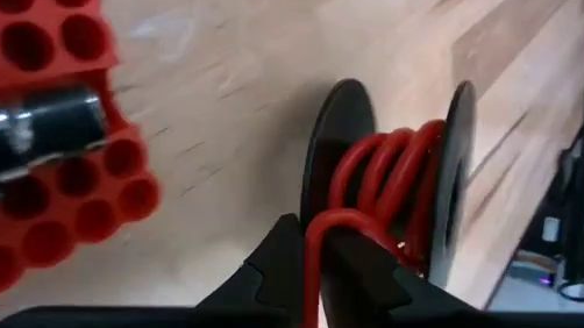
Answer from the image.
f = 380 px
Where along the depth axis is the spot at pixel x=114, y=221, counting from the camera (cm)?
6.4 centimetres
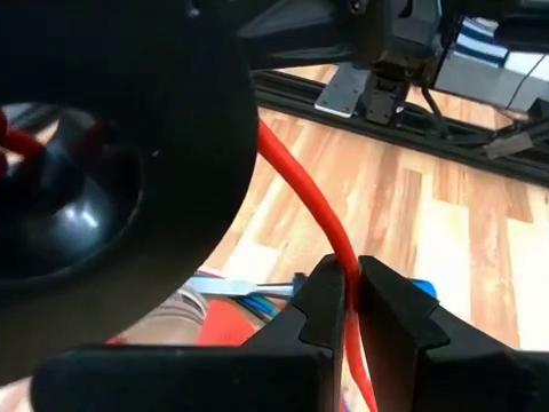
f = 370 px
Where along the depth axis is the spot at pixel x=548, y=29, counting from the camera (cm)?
9.1 centimetres
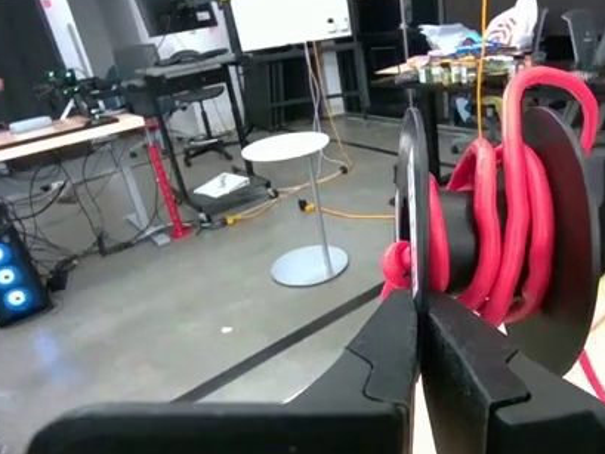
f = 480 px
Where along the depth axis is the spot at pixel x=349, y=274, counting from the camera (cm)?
239.4 centimetres
